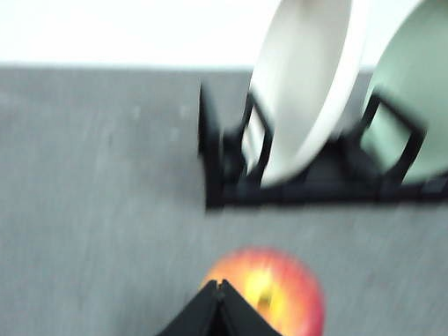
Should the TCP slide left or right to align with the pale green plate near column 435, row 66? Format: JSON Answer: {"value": "right"}
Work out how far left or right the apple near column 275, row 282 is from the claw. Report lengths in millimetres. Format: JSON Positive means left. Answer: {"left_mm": -29}
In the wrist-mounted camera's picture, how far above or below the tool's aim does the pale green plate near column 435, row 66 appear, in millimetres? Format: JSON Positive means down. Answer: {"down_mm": -67}
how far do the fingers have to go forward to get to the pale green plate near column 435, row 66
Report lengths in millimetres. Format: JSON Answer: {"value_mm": 329}
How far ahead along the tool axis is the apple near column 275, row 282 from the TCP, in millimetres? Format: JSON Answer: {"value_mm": 80}
